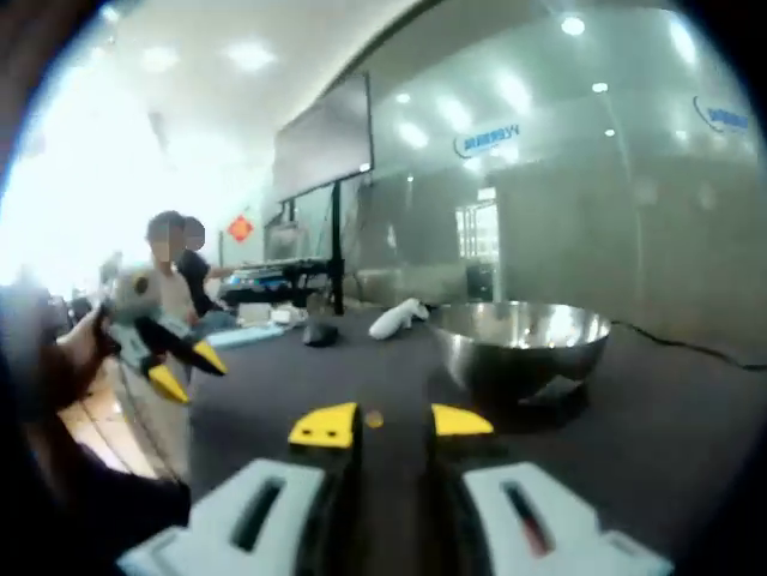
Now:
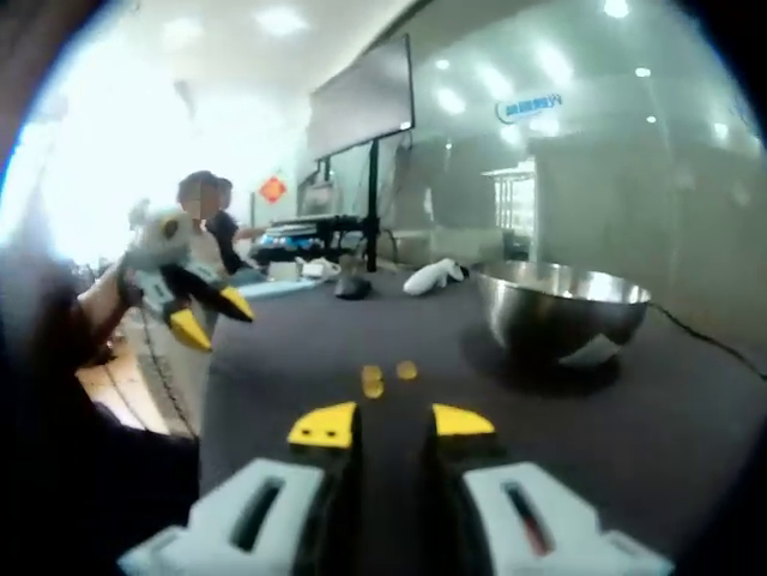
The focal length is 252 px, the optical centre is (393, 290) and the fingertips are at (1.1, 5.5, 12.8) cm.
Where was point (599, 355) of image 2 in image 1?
[562, 392]
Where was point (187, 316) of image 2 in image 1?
[163, 371]
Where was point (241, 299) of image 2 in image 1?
[213, 354]
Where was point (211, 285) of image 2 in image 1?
[183, 339]
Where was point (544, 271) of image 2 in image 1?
[504, 310]
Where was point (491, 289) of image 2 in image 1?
[449, 343]
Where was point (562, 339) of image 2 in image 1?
[522, 381]
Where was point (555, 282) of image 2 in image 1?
[514, 322]
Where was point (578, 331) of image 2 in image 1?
[536, 374]
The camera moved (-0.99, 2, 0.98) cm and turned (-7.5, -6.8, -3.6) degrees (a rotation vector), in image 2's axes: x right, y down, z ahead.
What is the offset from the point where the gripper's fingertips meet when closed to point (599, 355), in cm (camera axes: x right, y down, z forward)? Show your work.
Match in image 1: (562, 392)
Lens distortion: too large to triangulate
Estimated depth ~ 14.7 cm
Right of the camera ~ 16.6 cm
Down from the camera ~ 5.2 cm
From the fingertips = (right, down, depth) - fingertips = (16.6, 5.2, 14.7) - (1.1, 5.5, 12.8) = (15.5, -0.3, 1.9) cm
Between the fingers? no
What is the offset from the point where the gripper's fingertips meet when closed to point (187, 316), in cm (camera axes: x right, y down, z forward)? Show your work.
Match in image 1: (163, 371)
Lens distortion: too large to triangulate
Estimated depth ~ 17.3 cm
Right of the camera ~ -18.8 cm
Down from the camera ~ 2.4 cm
From the fingertips = (right, down, depth) - fingertips = (-18.8, 2.4, 17.3) - (1.1, 5.5, 12.8) = (-19.9, -3.1, 4.5) cm
Between the fingers? no
